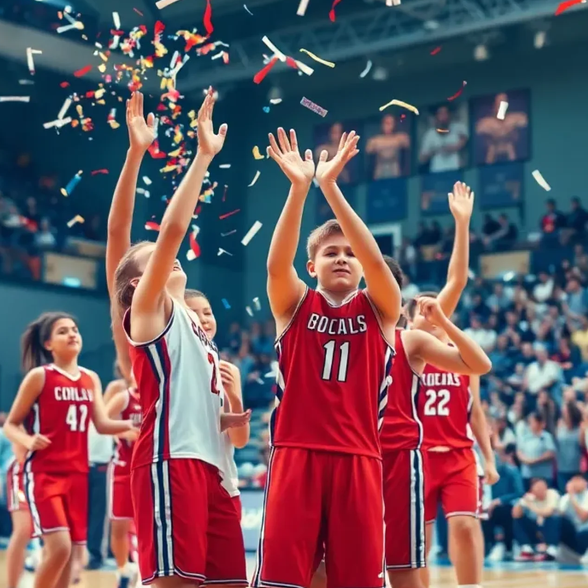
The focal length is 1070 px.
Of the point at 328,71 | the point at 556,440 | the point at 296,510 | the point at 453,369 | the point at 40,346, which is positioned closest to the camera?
the point at 296,510

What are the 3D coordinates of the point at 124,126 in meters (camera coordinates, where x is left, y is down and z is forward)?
(3.44, -3.41, 21.85)

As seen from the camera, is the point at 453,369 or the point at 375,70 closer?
the point at 453,369

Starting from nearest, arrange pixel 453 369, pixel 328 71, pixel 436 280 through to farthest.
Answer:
pixel 453 369
pixel 436 280
pixel 328 71

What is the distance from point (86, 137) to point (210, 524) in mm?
20164

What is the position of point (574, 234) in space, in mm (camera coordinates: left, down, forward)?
(-4675, -991, 17870)

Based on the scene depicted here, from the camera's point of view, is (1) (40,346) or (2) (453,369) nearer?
(2) (453,369)

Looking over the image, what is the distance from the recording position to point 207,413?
3731 millimetres

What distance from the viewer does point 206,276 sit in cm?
2263

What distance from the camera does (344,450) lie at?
3647 mm

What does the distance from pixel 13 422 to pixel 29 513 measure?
1.37 meters

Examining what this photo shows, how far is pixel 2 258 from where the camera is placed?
20478mm

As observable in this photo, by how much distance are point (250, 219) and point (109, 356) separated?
14.1 feet

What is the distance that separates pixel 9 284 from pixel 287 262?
17.7 metres

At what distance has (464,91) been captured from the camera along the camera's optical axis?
68.3 feet

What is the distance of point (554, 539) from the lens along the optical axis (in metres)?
12.2

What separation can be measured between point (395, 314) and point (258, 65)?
17386mm

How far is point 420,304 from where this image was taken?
5.00 meters

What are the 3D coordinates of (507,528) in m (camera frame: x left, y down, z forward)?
(-2.51, 2.75, 12.66)

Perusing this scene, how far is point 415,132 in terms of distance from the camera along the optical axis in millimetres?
21403

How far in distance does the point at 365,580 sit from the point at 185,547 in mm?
610

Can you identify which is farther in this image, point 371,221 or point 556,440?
point 371,221

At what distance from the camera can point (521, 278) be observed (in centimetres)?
1819
